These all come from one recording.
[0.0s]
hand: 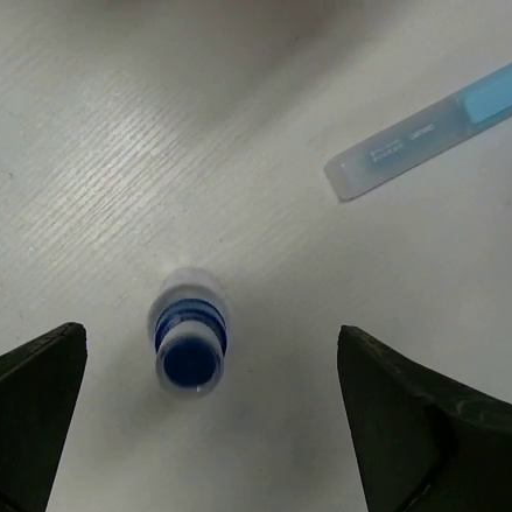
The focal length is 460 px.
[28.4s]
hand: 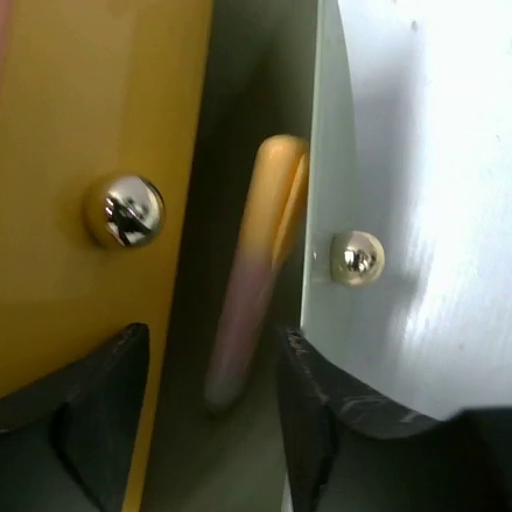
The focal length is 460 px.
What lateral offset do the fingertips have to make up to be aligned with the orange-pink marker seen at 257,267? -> 1.6 centimeters right, roughly.
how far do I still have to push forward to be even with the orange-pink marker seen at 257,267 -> Around 2.0 centimeters to go.
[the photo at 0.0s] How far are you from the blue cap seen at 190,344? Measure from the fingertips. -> I estimate 3.4 centimeters.
